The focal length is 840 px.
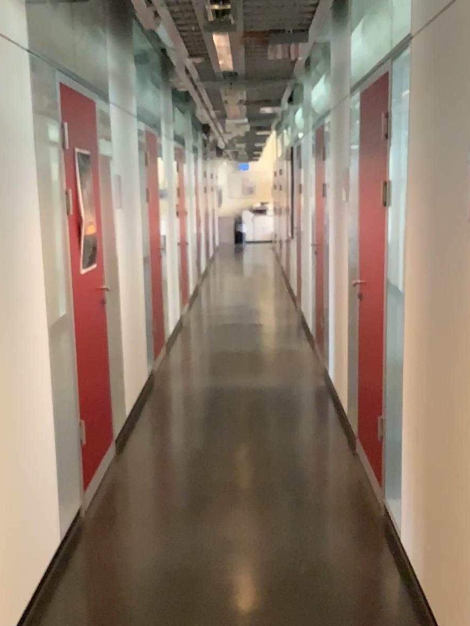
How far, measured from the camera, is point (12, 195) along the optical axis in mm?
3098

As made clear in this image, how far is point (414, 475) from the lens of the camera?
332 centimetres

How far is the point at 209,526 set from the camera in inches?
158

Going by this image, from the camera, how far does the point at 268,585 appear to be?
3.40 metres

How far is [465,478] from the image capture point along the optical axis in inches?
99.2

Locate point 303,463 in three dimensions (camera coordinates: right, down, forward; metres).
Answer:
(0.40, 0.86, 4.82)

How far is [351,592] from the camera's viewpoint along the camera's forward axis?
3.34 meters

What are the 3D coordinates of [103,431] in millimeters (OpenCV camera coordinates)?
(-760, 685, 4831)

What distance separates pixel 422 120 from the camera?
10.2 feet

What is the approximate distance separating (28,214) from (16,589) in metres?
1.43

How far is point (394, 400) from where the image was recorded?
369cm

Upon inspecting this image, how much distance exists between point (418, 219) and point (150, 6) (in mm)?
1344

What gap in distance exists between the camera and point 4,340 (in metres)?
2.93

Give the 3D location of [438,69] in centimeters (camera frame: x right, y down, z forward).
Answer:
(67, -81, 287)
